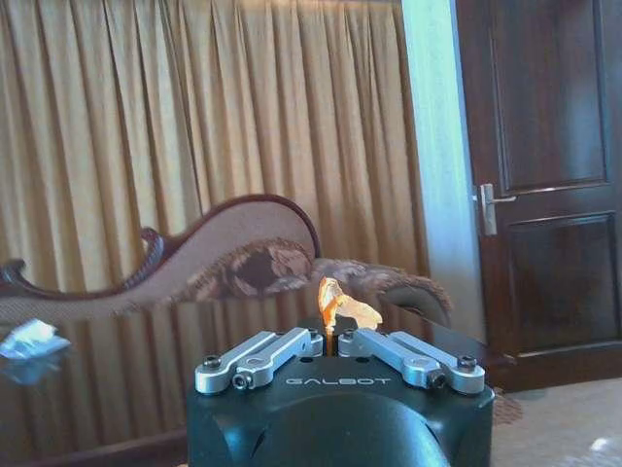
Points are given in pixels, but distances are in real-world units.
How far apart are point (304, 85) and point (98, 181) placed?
138.7 cm

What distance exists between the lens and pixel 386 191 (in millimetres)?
2648

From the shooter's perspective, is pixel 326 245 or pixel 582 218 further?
pixel 326 245

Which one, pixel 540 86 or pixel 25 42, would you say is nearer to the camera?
pixel 540 86

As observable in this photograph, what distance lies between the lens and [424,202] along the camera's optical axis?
2259 mm

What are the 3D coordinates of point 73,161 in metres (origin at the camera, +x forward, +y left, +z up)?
(2.129, 1.319, 0.412)

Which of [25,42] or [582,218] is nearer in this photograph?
[582,218]

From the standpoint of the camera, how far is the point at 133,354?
16.81 inches

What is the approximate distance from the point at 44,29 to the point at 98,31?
27.1cm

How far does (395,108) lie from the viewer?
8.660 feet

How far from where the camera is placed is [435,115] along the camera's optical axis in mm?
2019

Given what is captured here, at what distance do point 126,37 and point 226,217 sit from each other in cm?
129.3

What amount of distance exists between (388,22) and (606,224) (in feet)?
6.089

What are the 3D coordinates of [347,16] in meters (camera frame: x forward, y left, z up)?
(2.548, -0.270, 1.475)

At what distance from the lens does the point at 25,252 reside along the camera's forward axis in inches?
81.58

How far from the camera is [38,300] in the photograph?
5.343 ft

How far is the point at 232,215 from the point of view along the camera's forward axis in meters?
1.825
